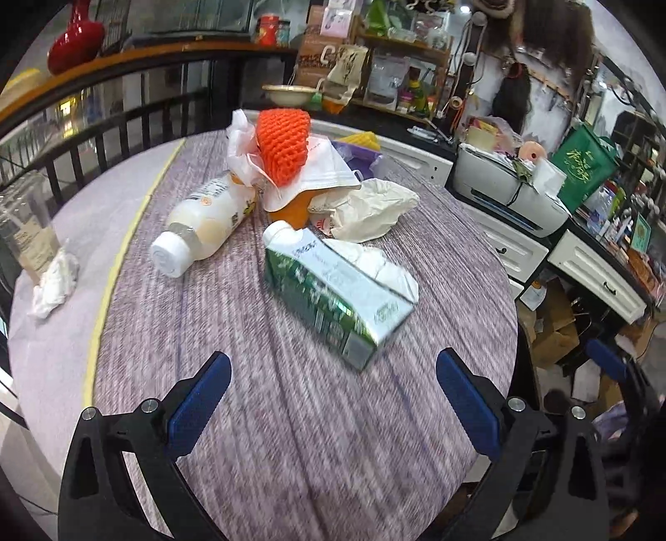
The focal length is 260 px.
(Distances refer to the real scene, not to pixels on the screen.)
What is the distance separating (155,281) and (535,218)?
90.2 centimetres

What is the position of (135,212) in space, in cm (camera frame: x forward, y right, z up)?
(26.8, -27.7, 9.3)

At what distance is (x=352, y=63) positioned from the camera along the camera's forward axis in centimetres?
57.6

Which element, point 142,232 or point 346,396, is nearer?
point 346,396

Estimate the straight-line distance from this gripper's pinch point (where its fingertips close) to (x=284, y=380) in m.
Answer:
0.062

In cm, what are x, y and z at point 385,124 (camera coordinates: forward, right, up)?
(69.7, 16.4, 49.4)

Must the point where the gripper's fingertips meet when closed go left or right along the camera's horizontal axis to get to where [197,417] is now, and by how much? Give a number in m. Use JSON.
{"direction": "left", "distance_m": 0.050}

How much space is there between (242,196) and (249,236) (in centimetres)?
4.6

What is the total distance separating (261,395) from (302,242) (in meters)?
0.119

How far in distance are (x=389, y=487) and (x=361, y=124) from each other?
82.8cm

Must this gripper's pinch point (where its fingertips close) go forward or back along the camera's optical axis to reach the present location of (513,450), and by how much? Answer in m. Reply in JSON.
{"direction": "back", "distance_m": 0.087}

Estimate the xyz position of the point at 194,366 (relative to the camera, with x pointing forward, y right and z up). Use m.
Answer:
(0.159, -0.102, -0.064)

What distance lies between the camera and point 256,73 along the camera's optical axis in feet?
3.275

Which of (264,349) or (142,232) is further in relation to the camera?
(142,232)

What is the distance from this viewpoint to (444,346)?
0.682ft

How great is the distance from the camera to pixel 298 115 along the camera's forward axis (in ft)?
0.673

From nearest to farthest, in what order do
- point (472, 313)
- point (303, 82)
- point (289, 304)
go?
point (289, 304)
point (472, 313)
point (303, 82)

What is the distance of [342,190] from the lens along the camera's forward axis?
0.270 m

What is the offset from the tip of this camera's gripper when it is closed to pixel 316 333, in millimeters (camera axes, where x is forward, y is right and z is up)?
(68, -13, -8)

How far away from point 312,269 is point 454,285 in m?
0.177

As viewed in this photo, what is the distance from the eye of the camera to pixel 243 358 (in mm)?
173

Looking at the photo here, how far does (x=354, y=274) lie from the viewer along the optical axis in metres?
0.181

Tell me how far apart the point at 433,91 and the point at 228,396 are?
3.608ft

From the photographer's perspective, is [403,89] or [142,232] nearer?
[142,232]

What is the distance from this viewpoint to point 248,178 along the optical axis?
218 mm

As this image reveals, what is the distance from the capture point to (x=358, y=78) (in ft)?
2.005

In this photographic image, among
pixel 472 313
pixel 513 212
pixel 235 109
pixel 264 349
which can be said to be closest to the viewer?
pixel 264 349
